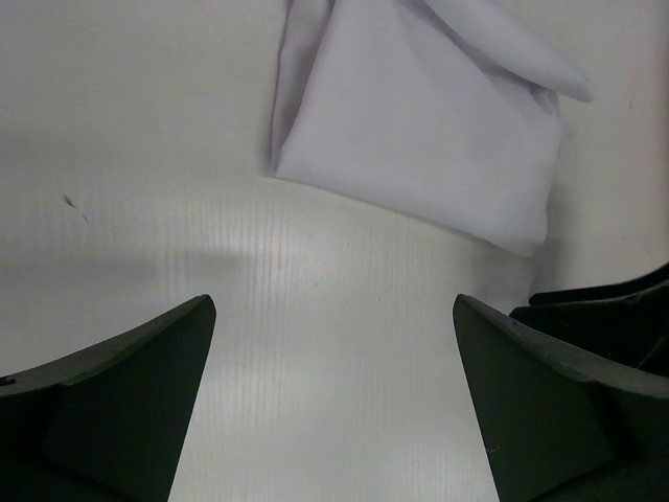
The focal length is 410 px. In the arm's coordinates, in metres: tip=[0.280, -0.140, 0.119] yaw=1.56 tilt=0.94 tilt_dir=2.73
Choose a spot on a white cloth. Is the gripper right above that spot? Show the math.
White cloth: at (405, 114)
Spot straight below the gripper: (247, 278)
Gap right in the image ≈ 0.100 m
Gap up in the image ≈ 0.105 m
Image right, in the arm's axes = (cos(yaw), sin(yaw)) = (cos(1.56), sin(1.56)) = (0.011, 1.000)
Image up, in the arm's axes = (-sin(yaw), cos(yaw)) = (-1.000, 0.011)
Move = gap right · image right + gap up · image up = 0.100 · (0.011, 1.000) + 0.105 · (-1.000, 0.011) = (-0.104, 0.101) m
Target = tip + move = (0.280, -0.140) + (-0.104, 0.101) = (0.176, -0.039) m
Length of the move = √((-0.104)² + 0.101²) = 0.145 m
Lined up (within 0.02 m)? 0.145 ≥ 0.02, so no
